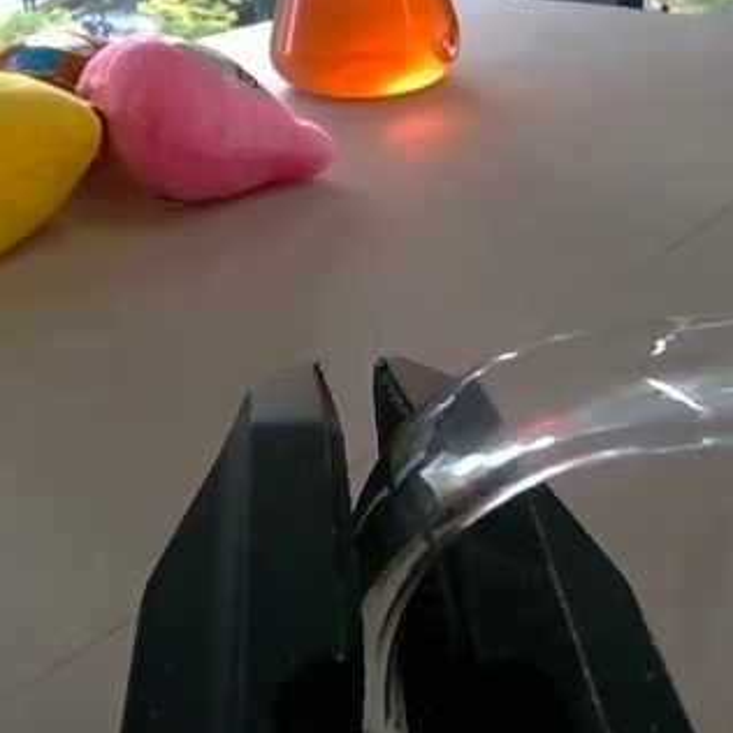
Prompt: The pink toy less wide than 0.027 metres?
A: Yes
B: No
Response: B

Prompt: What length does the pink toy have?
A: 0.154 metres
B: 0.079 metres
C: 0.298 metres
D: 0.041 metres
Response: B

Prompt: what depth is the pink toy at
A: 0.342 metres
B: 0.211 metres
C: 0.130 metres
Response: A

